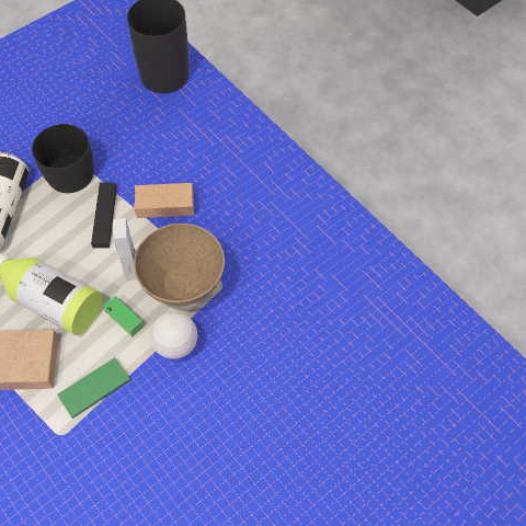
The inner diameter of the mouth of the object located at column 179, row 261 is 10.8 cm.
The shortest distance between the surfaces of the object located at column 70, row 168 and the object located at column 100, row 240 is 1.6 cm.
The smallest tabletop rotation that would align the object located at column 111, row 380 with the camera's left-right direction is 37°.
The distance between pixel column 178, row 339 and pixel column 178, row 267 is 13.2 cm.
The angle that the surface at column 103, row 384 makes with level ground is 0°.
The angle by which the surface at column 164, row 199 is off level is 0°.
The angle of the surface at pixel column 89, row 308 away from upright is 0°.
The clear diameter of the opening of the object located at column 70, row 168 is 7.4 cm.
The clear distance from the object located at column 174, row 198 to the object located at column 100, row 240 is 3.0 cm.
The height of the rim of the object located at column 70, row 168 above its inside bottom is 6.1 cm.
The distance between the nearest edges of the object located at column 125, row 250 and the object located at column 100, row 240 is 3.2 cm.
